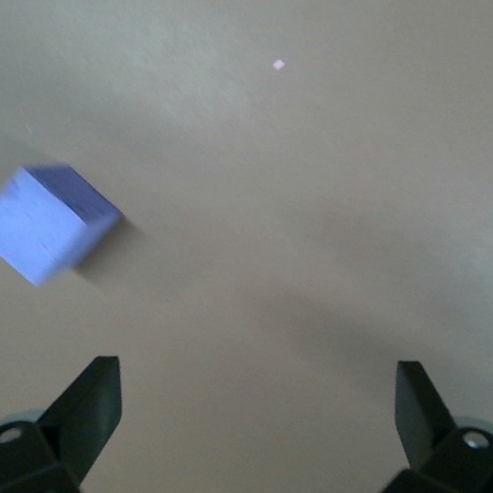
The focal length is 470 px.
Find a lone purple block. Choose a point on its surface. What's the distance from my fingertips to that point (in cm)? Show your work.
Where the fingertips would meet: at (258, 384), depth ≈ 16.4 cm
Lone purple block: at (45, 223), depth ≈ 32.6 cm
Ahead = object depth − fingertip depth = 32.6 − 16.4 = 16.2 cm
Right of the fingertips ≈ -15.9 cm
Down from the fingertips ≈ -5.1 cm
Total distance = √(ahead² + right² + down²) = √(16.2² + (-15.9)² + (-5.1)²) = 23.3 cm
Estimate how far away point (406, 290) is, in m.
0.384
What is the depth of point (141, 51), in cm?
36.7
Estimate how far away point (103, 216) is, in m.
0.355
